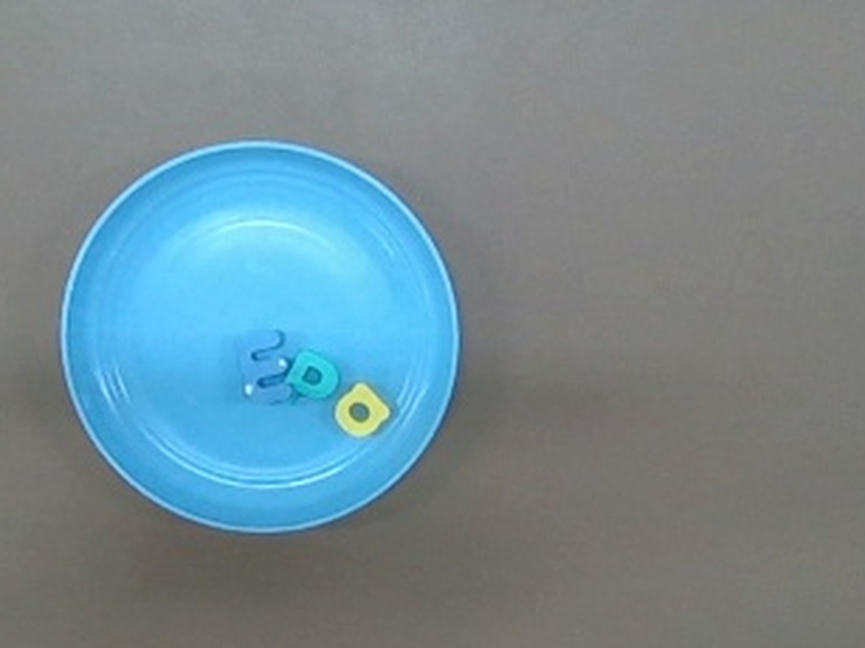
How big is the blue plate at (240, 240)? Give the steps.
Actual span ≈ 19.6 cm
Opposite edges: (63, 336), (457, 336)
Span in the image = 457 − 63 = 394 px
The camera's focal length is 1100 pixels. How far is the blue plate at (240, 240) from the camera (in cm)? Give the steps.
Depth = focal length × actual span ÷ span in the image = 1100 × 19.6 ÷ 394 = 54.7 cm
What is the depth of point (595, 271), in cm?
56.3
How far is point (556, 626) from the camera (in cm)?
60.3
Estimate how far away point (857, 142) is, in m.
0.55
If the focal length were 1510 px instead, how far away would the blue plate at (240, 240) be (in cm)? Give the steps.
Depth = focal length × actual span ÷ span in the image = 1510 × 19.6 ÷ 394 = 75.1 cm
